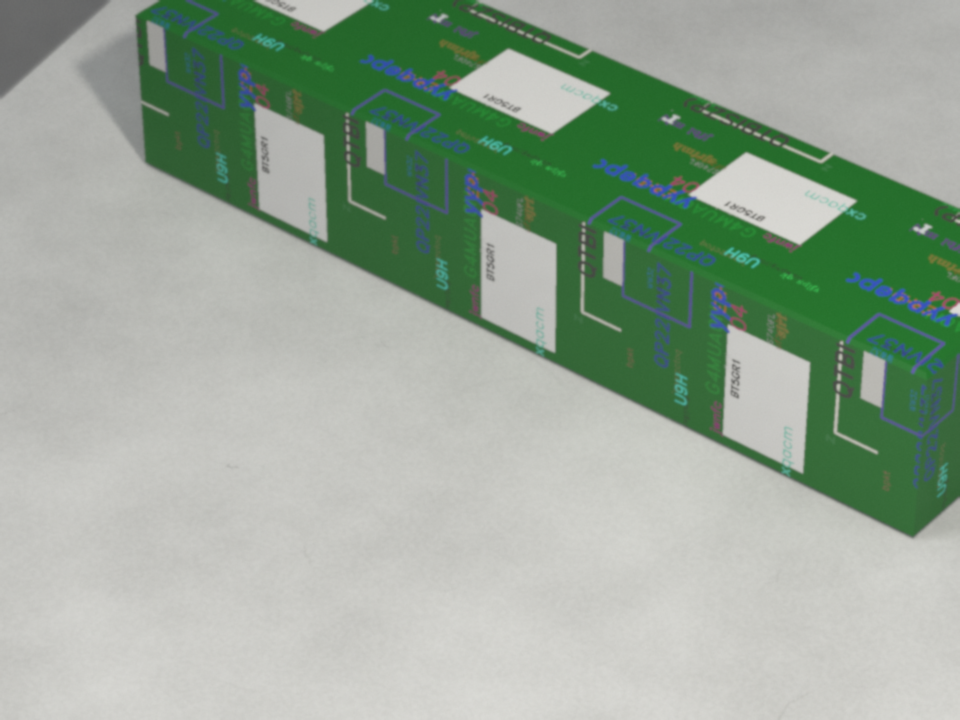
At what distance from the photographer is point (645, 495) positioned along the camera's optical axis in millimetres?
655

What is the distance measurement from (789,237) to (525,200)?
0.161 feet

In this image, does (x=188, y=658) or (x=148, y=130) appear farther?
(x=148, y=130)

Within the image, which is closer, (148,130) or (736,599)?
(736,599)

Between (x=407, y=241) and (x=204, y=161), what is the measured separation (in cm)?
5.3

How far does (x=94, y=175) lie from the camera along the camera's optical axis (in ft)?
2.414

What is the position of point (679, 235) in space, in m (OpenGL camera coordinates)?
(0.035, 0.022, -0.656)

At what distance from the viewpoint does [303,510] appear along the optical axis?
652 mm

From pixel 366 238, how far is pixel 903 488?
0.404 feet

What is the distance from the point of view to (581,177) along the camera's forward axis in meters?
0.671

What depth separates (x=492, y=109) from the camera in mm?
689

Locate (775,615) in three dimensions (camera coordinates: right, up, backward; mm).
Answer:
(50, -44, -629)

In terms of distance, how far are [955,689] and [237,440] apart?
0.140 metres

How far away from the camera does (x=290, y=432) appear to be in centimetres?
66.9

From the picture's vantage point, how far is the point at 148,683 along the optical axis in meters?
0.615

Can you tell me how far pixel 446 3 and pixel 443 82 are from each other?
28 millimetres

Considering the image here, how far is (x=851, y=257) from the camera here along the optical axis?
2.134ft

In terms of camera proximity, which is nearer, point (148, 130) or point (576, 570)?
point (576, 570)

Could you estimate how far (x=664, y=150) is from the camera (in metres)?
0.678

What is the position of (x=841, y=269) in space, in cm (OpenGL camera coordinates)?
(6.3, 1.6, -64.8)

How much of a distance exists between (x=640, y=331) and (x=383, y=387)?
0.050 m
